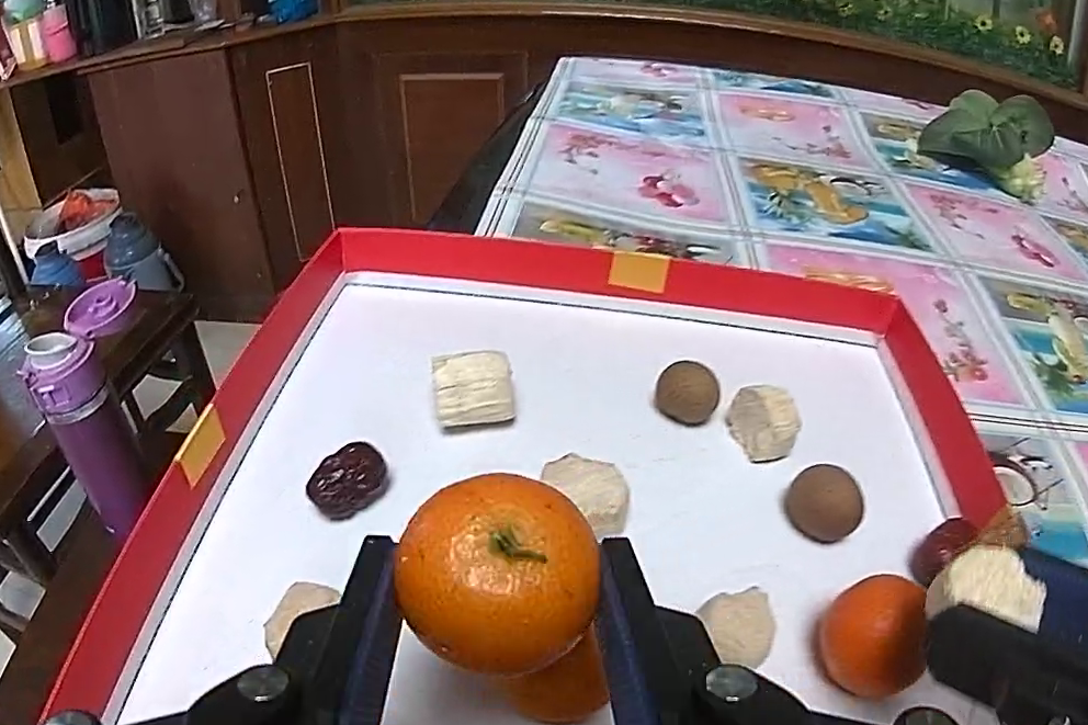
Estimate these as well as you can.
Operator: To push the orange mandarin seen at 495,571 away from the purple bottle seen at 82,406, which side of the orange mandarin seen at 495,571 does my hand go on, right or left, from the camera's view?
Robot: left
Operator: Which fits the blank to make this false, closer to or farther from: 'the purple bottle seen at 82,406 is ___ the camera than the orange mandarin seen at 495,571'?
Robot: closer to
Operator: Does reaching the orange mandarin seen at 495,571 with the camera take a longer move than reaching the purple bottle seen at 82,406?
Robot: no
Operator: From the camera's spot, on which side of the purple bottle seen at 82,406 should I tell someone to look for the orange mandarin seen at 495,571, right or left?
Robot: right
